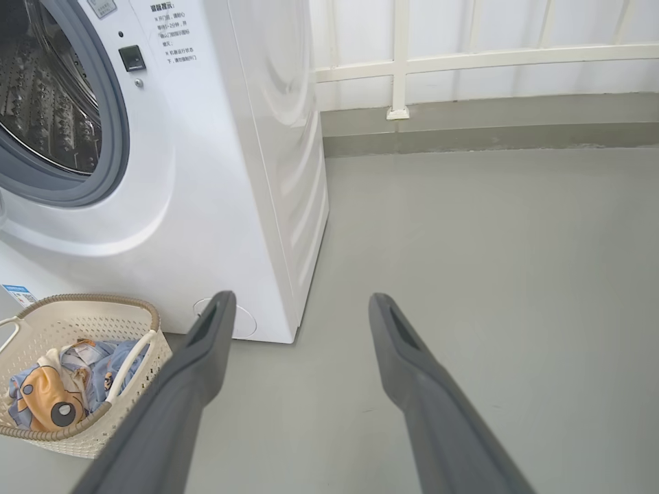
i need the depth for the surface at (598, 269)
a. 14in
b. 25in
b.
Can you tell how far the basket at pixel (86, 300) is from the camera?
a. 44in
b. 96in
c. 20in
c.
Between the surface at (234, 89) and the surface at (556, 133), which is further from where the shot was taken?
a. the surface at (556, 133)
b. the surface at (234, 89)
a.
